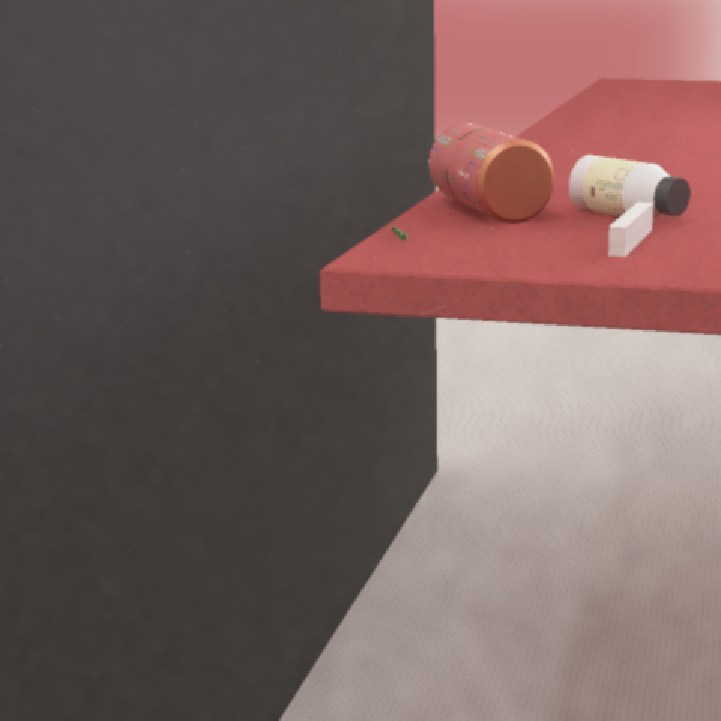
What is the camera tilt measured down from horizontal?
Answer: 17 deg.
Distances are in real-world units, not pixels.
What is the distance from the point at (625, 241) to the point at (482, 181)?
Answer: 15 centimetres.
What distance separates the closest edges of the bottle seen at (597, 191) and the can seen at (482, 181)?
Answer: 3 centimetres.
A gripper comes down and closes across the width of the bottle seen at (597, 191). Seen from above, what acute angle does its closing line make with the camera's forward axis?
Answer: 52 deg.
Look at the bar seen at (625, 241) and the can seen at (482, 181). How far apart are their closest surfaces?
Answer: 7 centimetres.
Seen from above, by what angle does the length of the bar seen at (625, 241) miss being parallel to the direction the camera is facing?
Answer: 24 deg.
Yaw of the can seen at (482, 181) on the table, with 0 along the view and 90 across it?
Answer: 15 deg.
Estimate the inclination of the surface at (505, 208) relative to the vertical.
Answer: 1 deg.
